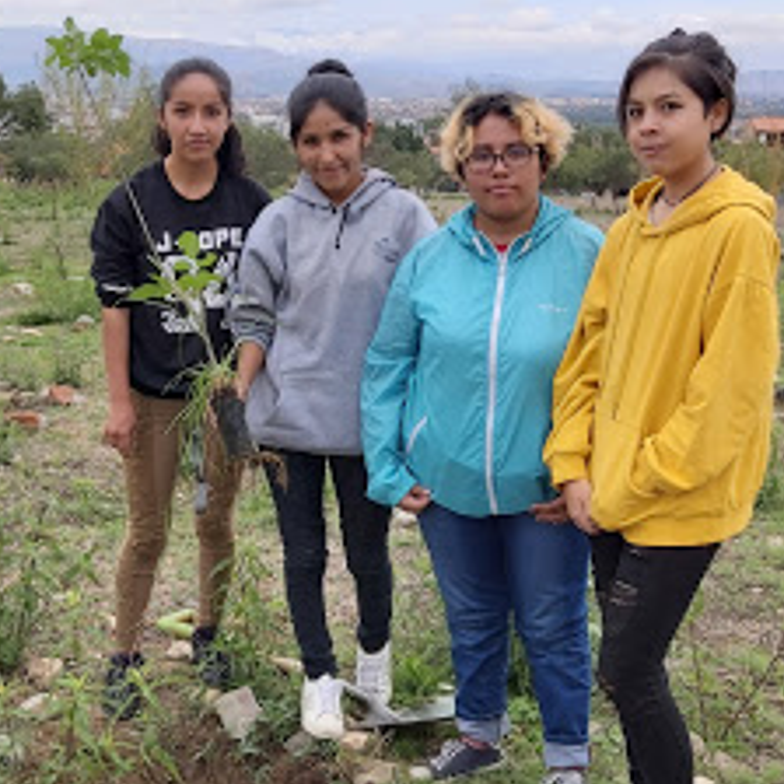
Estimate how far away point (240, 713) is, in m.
3.637
